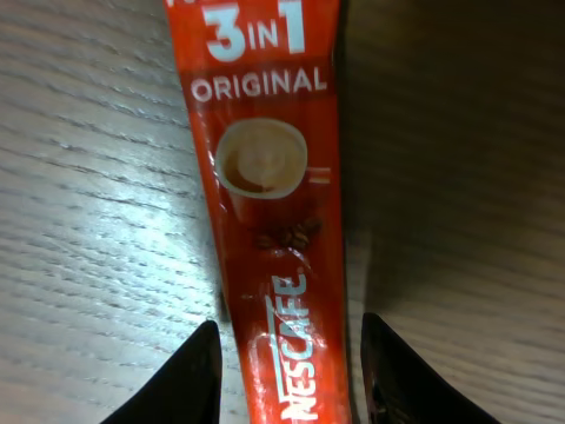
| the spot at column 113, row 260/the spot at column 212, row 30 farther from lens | the spot at column 113, row 260 |
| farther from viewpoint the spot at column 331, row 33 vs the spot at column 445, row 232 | the spot at column 445, row 232 |
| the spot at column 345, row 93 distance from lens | 8 cm |
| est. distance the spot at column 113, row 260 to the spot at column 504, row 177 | 10 cm |
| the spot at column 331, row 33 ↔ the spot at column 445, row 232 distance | 6 cm |
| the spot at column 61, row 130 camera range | 8 cm |
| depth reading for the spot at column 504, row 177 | 9 cm |
